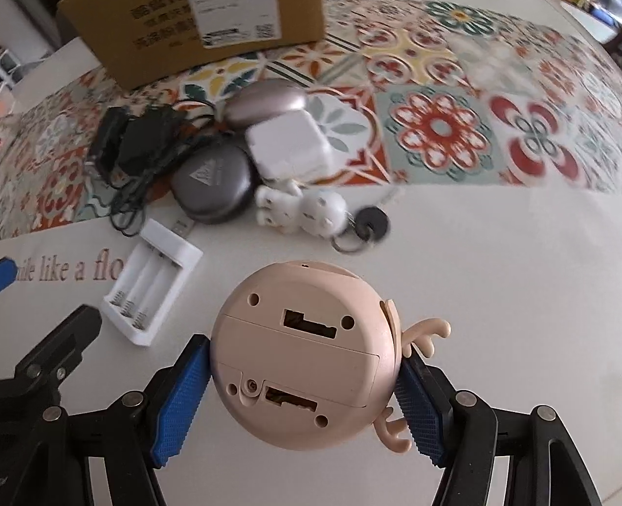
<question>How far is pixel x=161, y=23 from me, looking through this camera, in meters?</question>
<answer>0.192 meters</answer>
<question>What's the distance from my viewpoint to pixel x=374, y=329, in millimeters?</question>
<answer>90 millimeters</answer>
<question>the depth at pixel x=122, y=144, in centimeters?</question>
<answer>19.9 centimeters</answer>
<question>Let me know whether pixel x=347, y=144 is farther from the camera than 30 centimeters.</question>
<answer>no</answer>
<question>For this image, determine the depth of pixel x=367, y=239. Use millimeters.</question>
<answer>171 millimeters</answer>
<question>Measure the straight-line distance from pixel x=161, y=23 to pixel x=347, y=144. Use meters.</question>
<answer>0.212 meters</answer>
